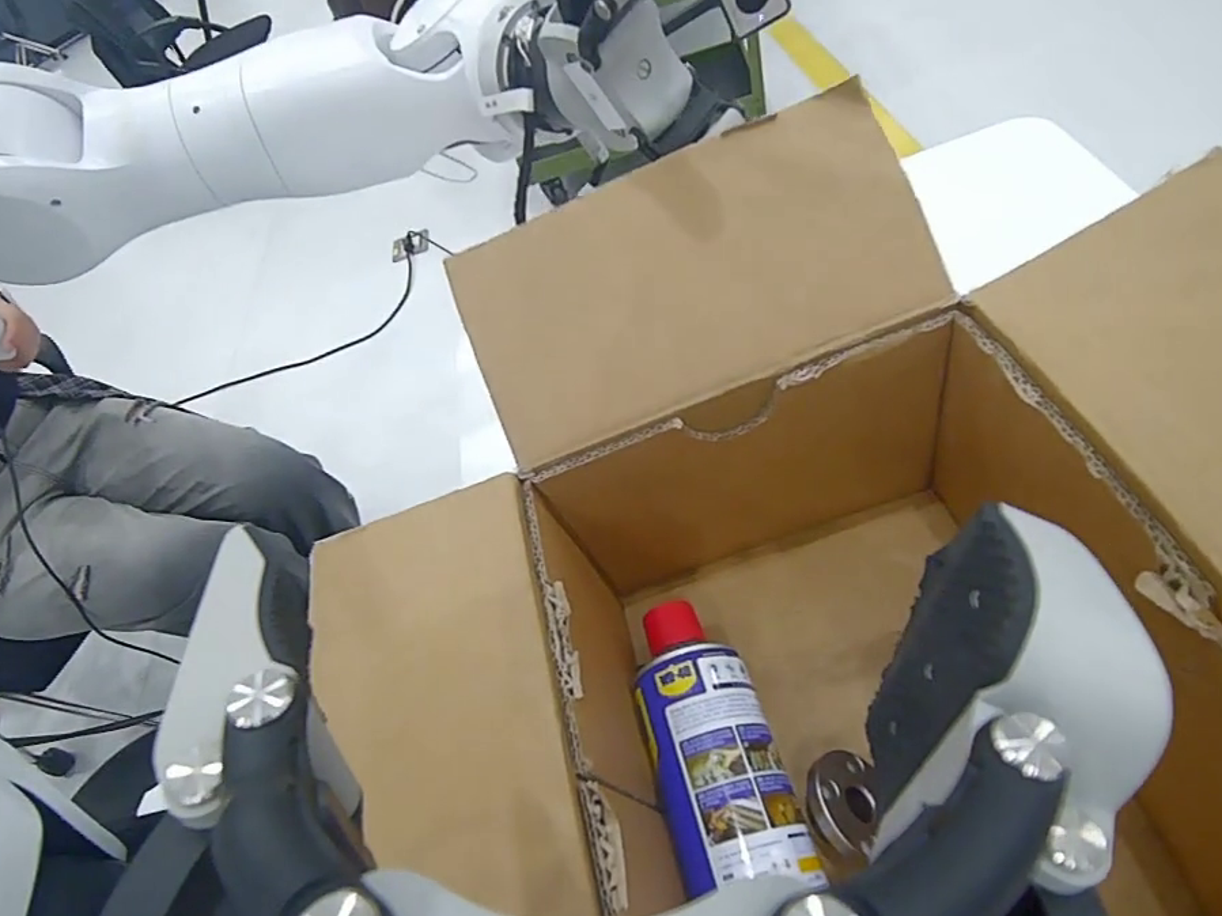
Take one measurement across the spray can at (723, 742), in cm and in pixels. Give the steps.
Actual size ~ 6.3 cm
Endpoints: (652, 764), (771, 729)
Size in the image = sqrt((771 - 652)**2 + (764 - 729)**2) = 124 px
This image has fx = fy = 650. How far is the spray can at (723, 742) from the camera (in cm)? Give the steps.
Depth = focal length * actual size / size in the image = 650 * 6.3 / 124 = 33.0 cm
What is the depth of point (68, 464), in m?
0.80
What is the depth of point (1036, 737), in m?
0.07
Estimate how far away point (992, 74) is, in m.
1.65
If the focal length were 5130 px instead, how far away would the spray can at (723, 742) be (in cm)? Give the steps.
Depth = focal length * actual size / size in the image = 5130 * 6.3 / 124 = 260.6 cm
